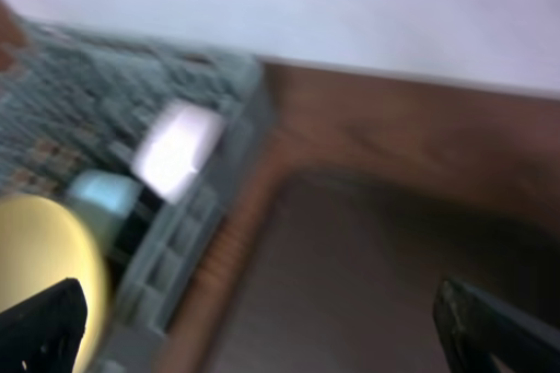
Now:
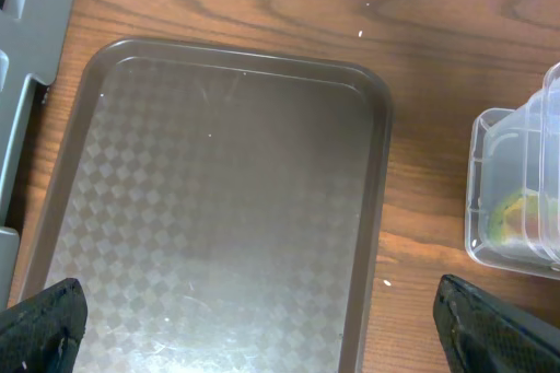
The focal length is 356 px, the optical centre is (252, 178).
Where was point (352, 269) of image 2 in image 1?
out of view
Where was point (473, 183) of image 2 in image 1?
out of view
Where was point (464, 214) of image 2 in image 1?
out of view
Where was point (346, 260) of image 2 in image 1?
out of view
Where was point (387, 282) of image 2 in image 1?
out of view
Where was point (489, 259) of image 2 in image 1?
out of view
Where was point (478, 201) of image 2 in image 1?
out of view
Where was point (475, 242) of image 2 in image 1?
out of view
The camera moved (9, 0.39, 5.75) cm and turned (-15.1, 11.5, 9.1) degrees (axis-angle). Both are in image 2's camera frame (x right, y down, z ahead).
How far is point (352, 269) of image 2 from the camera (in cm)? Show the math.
In image 1: out of view, so can't triangulate
Estimated depth: about 30.8 cm
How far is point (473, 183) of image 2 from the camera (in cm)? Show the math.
In image 1: out of view, so can't triangulate
Estimated depth: about 30.6 cm
